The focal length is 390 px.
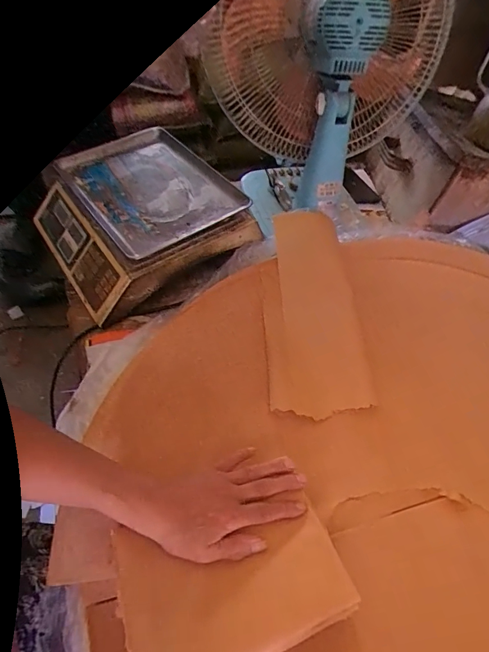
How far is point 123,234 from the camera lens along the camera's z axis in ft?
2.084

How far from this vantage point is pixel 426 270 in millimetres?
691

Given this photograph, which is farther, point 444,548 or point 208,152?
point 208,152

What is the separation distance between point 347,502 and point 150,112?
143.1 cm

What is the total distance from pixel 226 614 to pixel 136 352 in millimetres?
346

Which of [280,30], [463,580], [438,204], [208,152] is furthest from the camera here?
[208,152]

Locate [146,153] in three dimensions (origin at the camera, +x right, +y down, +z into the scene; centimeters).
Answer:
(-19.3, -34.1, 77.6)

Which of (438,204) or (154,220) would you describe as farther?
(438,204)

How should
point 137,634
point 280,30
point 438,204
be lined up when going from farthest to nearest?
point 438,204
point 280,30
point 137,634

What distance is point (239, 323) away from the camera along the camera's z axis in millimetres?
619

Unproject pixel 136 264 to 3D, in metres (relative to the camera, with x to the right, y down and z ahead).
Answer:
(-0.163, -0.093, 0.592)

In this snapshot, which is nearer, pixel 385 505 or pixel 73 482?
pixel 73 482

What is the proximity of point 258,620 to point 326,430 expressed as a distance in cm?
23.3

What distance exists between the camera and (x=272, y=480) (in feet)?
1.375

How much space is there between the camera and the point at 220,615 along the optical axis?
34.5 cm

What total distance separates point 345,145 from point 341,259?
0.662 feet

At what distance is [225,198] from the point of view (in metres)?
0.682

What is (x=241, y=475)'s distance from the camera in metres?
0.420

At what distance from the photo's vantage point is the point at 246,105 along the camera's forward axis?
721 mm

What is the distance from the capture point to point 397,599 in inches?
16.72

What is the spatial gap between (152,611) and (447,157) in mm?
771

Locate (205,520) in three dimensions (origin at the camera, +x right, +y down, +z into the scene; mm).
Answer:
(-38, 189, 381)

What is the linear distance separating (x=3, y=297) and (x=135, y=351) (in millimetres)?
830
